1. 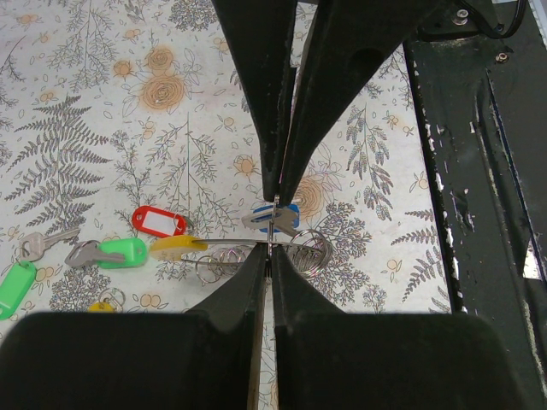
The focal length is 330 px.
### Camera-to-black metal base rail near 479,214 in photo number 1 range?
25.8 cm

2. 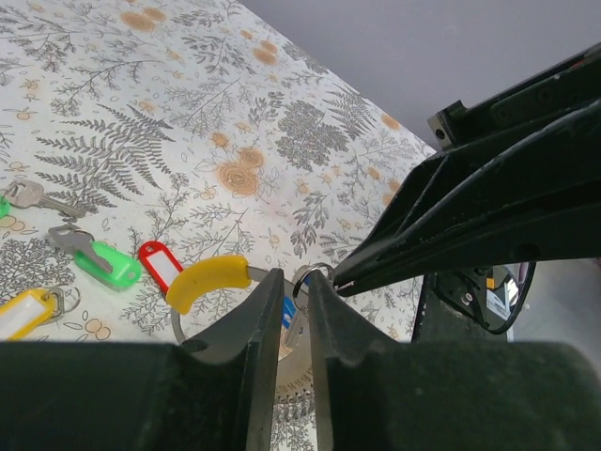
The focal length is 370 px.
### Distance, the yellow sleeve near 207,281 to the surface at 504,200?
13.2 cm

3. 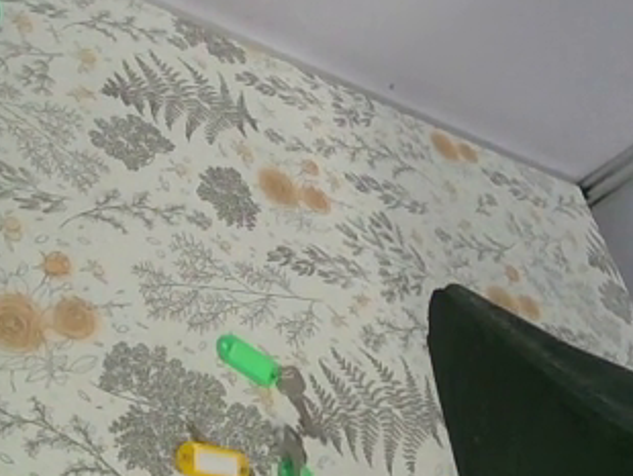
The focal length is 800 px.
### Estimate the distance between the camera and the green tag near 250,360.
54.5 cm

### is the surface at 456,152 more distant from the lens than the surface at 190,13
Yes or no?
yes

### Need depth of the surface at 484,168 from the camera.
93.6 cm

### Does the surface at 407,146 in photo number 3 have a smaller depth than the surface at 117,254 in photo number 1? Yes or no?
no

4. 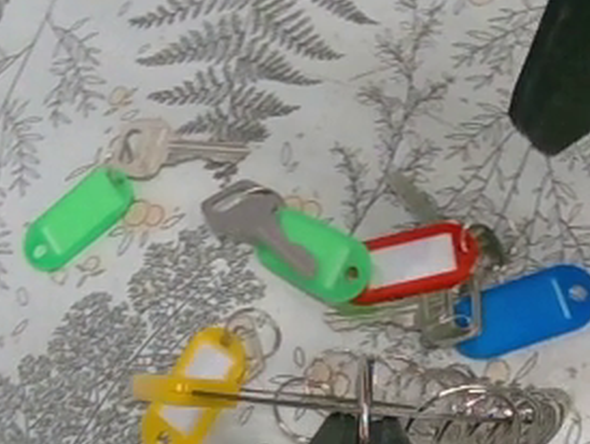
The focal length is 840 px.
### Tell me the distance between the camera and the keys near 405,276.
27.2 cm

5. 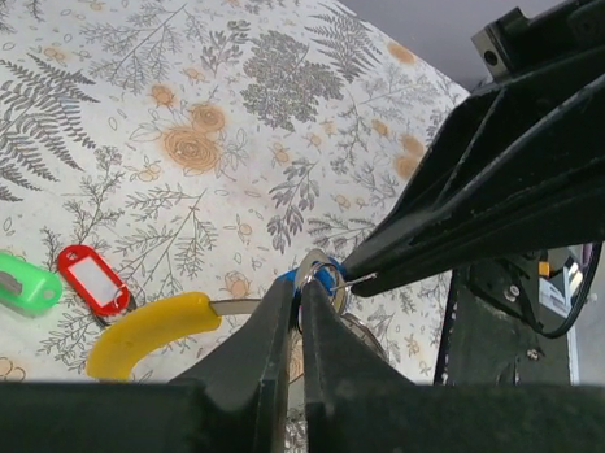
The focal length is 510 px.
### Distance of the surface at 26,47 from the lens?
36.1 cm

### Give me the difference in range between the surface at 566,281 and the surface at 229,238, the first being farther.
15.4 cm

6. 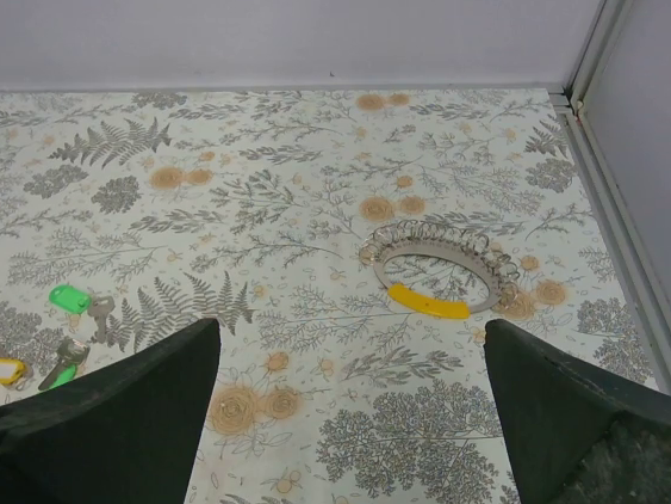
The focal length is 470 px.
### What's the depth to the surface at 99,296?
47.5 cm

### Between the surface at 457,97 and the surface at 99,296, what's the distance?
51.5 cm

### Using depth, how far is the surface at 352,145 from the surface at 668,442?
56.4 cm

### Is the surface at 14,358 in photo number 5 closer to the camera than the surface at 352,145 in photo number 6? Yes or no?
yes

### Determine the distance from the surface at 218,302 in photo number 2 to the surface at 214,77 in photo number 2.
30.9 cm

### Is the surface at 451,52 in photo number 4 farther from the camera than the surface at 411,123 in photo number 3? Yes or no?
no

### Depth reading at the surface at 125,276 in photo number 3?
52.1 cm

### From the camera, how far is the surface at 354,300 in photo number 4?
27.5 cm

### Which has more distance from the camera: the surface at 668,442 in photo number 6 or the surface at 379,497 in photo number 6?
the surface at 379,497 in photo number 6

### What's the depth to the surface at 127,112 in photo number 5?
36.8 cm

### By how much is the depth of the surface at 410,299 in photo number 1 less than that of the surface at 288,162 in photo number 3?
46.5 cm

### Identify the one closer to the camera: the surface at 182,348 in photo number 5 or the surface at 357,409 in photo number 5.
the surface at 357,409 in photo number 5

